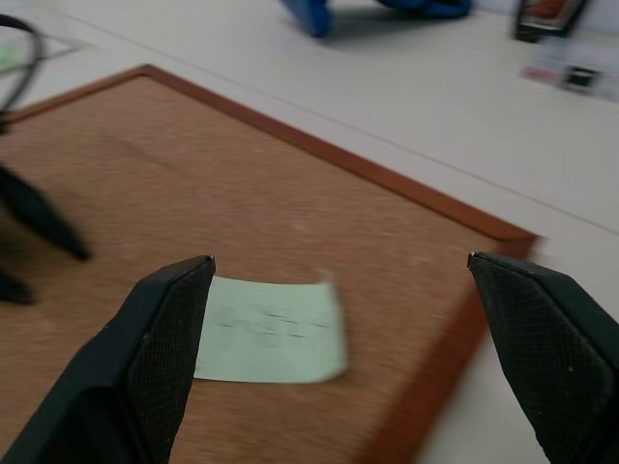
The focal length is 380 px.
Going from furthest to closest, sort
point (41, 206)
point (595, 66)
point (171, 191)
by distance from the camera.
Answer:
1. point (595, 66)
2. point (171, 191)
3. point (41, 206)

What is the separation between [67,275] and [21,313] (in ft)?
0.09

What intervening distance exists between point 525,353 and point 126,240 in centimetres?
20.2

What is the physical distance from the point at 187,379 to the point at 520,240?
0.20 meters

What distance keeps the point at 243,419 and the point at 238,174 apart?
0.16 m

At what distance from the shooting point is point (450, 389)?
153mm

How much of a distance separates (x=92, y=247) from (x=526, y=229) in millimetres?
260

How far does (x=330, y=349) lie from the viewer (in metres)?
0.17

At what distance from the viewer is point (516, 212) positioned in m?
0.25

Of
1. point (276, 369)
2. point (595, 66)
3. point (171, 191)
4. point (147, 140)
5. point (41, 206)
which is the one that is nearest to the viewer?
point (276, 369)

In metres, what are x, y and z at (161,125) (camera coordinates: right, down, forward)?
(-0.116, -0.086, 0.305)

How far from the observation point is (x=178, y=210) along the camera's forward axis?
233 millimetres

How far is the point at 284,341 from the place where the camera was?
170 millimetres

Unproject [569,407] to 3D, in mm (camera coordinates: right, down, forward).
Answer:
(45, 30, 64)

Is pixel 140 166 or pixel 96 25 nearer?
pixel 140 166

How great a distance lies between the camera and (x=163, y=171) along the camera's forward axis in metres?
0.26

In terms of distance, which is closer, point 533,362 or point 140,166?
point 533,362

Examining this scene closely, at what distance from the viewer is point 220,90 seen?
0.37 metres

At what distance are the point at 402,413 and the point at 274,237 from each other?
0.365 ft

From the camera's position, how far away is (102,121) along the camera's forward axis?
312 millimetres

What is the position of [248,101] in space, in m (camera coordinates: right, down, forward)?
(-0.052, -0.122, 0.354)

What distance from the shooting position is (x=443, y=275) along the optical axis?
0.642 feet
